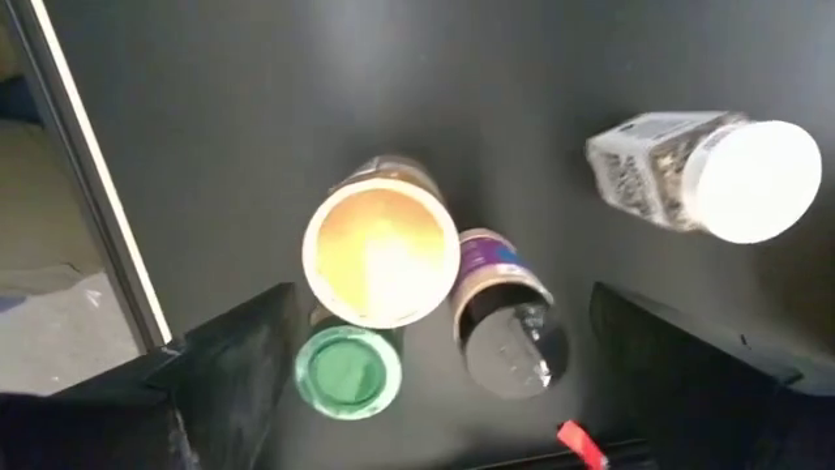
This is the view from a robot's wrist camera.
Would light from a torch held at the tan-lidded jar at (379, 255) have to travel right or left across the picture to reach the white-lidded jar at (711, 176)?
[A] right
[B] left

A

If you cropped rows off the bottom of the photo one at a time, which of the tan-lidded jar at (379, 255) or the white-lidded jar at (711, 176) would disappear first?
[A] the tan-lidded jar
[B] the white-lidded jar

A

Supposing the image were spun a quarter turn twice, would the tan-lidded jar at (379, 255) lie to the left or right of the white-lidded jar at (711, 176)?
[A] left
[B] right

B

